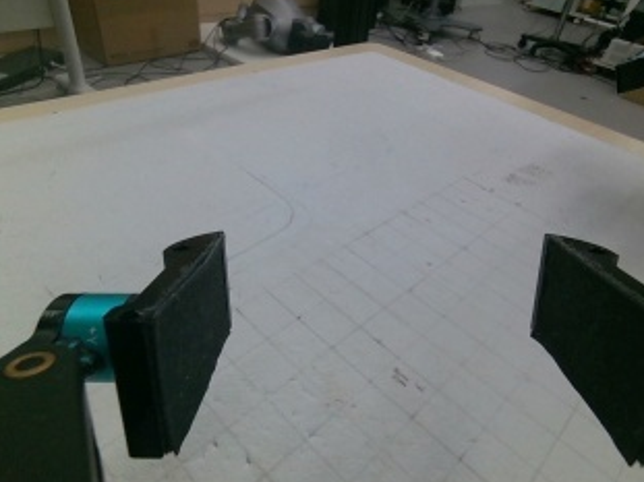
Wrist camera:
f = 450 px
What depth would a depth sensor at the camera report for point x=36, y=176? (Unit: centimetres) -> 29.6 cm
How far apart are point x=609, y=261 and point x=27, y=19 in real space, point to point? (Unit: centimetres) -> 198.6 cm
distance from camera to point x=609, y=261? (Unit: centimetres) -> 8.5 cm
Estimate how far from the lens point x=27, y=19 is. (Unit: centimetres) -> 157.2 cm
